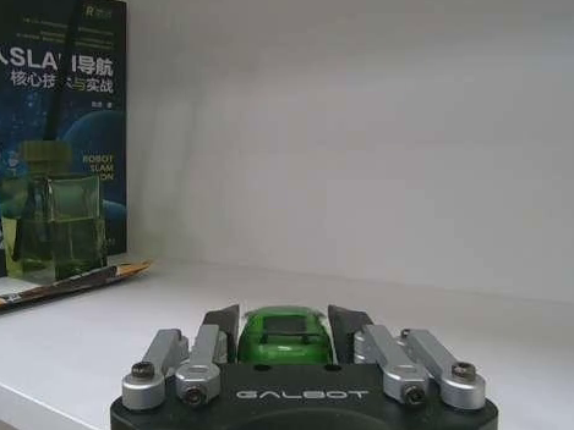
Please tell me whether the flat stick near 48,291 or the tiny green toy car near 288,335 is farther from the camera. flat stick
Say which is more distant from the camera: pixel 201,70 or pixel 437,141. pixel 201,70
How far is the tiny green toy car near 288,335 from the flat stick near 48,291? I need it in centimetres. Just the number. 21.2
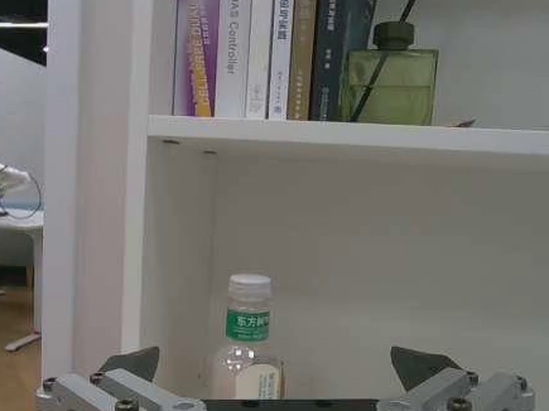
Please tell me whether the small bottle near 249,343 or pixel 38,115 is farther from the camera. pixel 38,115
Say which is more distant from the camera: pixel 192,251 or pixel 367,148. pixel 192,251
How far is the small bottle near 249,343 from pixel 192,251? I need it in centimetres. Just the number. 17.3
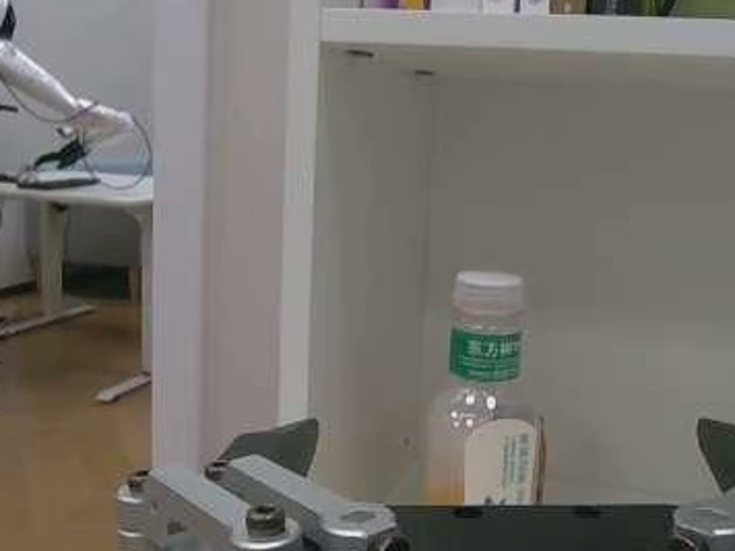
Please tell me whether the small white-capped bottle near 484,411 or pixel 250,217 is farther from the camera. pixel 250,217
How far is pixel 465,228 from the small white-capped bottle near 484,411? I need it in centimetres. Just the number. 24.4
